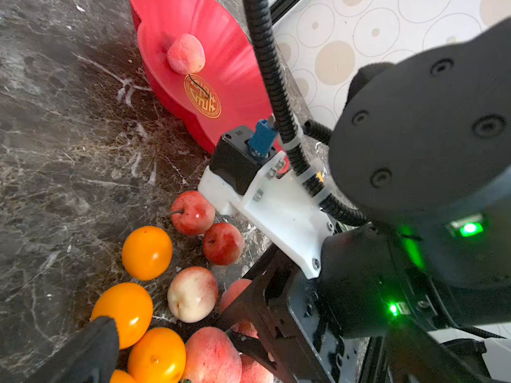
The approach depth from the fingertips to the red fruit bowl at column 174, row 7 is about 0.322 meters.
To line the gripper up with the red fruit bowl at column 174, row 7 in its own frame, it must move 0.103 meters up.
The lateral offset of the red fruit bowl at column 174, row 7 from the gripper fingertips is 0.091 meters to the left.
